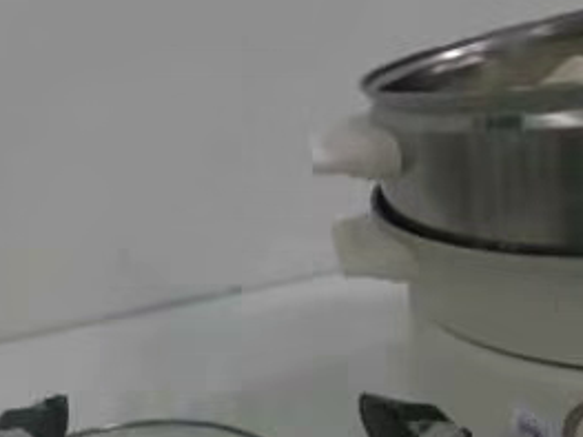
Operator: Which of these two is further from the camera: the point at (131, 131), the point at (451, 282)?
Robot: point at (131, 131)
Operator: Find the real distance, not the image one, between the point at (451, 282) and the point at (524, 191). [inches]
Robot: 2.7
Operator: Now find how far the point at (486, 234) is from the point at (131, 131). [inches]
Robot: 17.5
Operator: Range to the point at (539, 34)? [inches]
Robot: 21.0
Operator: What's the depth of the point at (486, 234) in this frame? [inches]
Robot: 13.8
